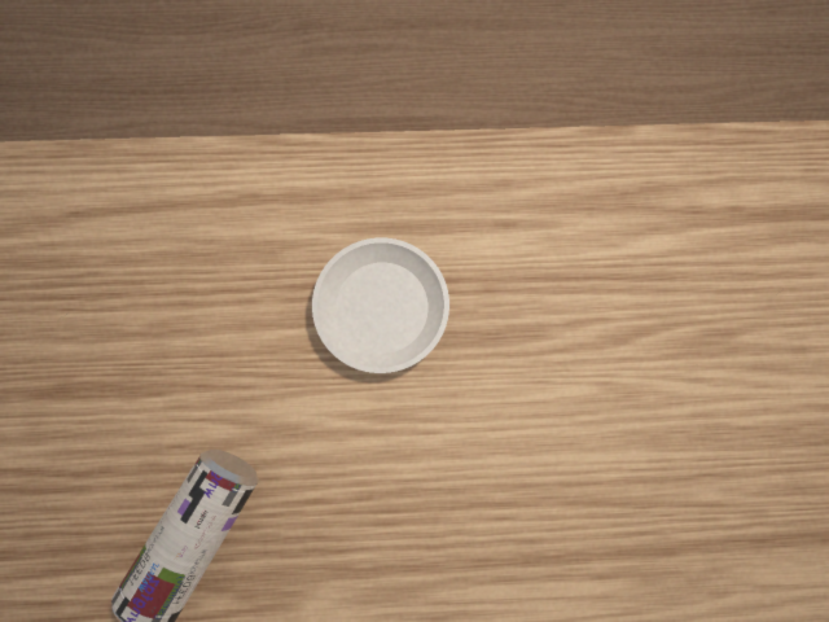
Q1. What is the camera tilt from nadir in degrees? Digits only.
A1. 9

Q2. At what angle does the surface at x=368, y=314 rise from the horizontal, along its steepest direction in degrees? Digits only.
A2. 0

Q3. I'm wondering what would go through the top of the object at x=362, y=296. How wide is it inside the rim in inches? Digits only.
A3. 4.5

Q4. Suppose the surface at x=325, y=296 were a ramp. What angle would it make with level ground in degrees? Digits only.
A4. 55

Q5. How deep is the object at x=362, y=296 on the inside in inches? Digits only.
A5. 0.8

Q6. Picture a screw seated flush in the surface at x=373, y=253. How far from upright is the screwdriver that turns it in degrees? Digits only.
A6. 53

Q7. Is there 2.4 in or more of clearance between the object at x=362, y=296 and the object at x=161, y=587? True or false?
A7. True

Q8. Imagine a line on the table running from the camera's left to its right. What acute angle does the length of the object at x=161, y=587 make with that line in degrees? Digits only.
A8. 60

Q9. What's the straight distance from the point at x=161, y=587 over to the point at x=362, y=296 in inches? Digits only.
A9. 11.1

